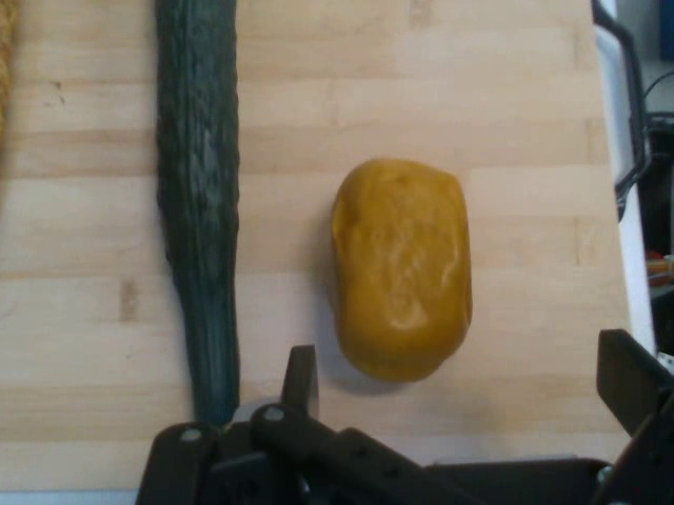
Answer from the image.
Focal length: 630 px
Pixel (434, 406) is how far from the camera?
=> Around 27.5 cm.
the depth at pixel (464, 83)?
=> Around 30.6 cm.
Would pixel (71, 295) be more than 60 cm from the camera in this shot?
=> No.
